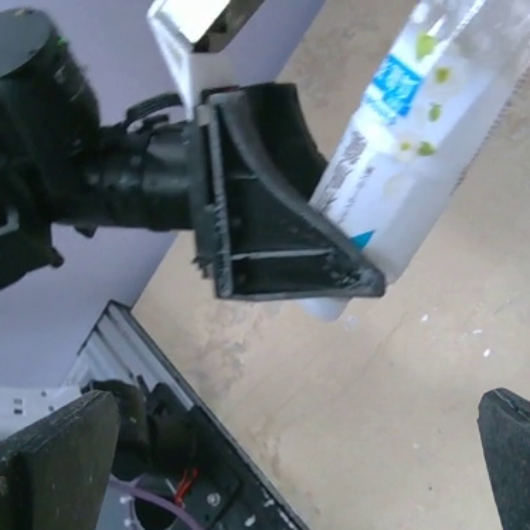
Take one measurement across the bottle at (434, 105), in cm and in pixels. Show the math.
Real size ~ 5.8 cm
Endpoints: (377, 70), (485, 137)
Size in pixels = sqrt((485 - 377)**2 + (137 - 70)**2) = 127 px
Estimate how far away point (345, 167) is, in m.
0.295
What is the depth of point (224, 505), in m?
0.641
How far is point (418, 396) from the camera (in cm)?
55.0
